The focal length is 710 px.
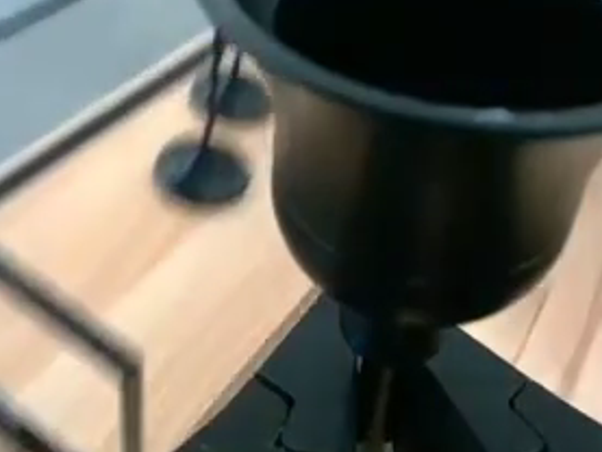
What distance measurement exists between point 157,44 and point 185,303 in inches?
63.20

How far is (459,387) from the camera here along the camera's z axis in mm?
74

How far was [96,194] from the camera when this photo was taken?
437mm

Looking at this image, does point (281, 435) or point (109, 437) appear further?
point (109, 437)

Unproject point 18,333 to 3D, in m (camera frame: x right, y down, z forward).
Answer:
(-0.148, 0.056, 0.371)

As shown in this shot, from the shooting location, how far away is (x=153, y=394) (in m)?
0.364

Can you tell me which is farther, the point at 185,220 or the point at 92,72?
the point at 92,72

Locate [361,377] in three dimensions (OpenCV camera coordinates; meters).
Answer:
(0.007, 0.018, 0.083)

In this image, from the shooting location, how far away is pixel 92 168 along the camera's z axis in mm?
450

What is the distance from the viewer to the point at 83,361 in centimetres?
36.8

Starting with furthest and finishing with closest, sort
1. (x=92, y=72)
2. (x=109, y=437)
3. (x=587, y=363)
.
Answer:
(x=92, y=72) > (x=587, y=363) > (x=109, y=437)

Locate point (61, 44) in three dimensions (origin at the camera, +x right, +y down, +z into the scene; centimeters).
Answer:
(-62.4, -47.4, 181.7)

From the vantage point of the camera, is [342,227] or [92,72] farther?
[92,72]

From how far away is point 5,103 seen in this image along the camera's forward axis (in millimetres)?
1657

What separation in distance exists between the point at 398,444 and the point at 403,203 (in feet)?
0.137

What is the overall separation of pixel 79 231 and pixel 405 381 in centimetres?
36.5

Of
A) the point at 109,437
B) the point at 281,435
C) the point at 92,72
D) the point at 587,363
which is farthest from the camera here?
the point at 92,72

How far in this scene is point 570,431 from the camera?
64mm

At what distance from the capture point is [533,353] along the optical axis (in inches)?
18.70

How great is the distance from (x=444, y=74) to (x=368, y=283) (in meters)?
0.032

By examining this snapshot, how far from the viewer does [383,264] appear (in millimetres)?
69

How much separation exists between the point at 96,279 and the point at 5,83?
58.03 inches

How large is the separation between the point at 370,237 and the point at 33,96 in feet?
5.803
